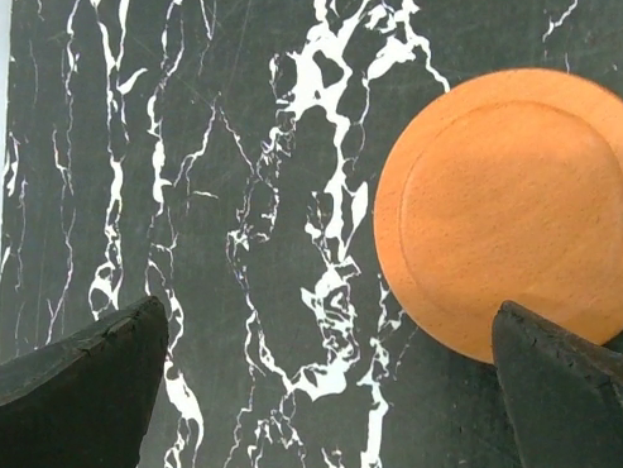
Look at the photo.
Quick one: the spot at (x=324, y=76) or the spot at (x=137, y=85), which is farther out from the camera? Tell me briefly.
The spot at (x=137, y=85) is the more distant one.
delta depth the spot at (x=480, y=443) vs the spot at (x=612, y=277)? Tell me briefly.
Depth difference is 2.5 centimetres.
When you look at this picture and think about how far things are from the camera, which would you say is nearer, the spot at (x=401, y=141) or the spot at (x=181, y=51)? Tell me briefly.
The spot at (x=401, y=141) is the nearer one.
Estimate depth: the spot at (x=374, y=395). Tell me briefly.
19.4 centimetres or so.
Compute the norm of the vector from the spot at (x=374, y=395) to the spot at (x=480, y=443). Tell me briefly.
Around 4.0 centimetres.
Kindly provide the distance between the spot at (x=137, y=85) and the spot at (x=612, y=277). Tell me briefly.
Close to 23.3 centimetres.
